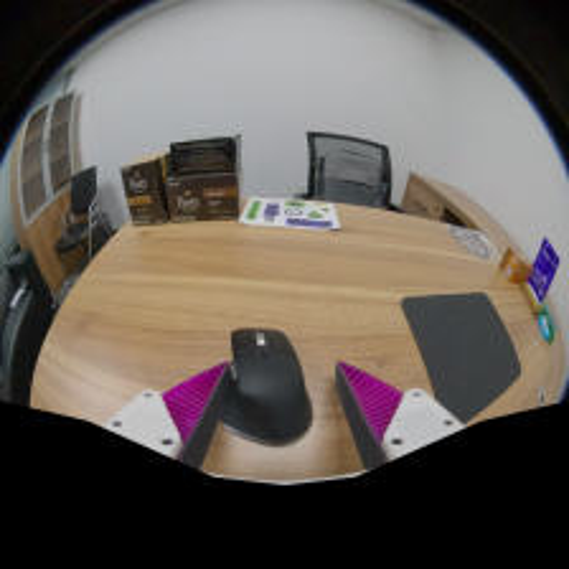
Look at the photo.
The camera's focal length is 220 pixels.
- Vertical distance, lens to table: 209 millimeters
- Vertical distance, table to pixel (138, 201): 63 millimeters
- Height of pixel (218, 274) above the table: 0 millimeters
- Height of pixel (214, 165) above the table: 115 millimeters
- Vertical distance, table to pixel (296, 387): 41 millimeters
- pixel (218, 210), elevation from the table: 24 millimeters
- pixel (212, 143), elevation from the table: 159 millimeters
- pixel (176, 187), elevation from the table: 79 millimeters
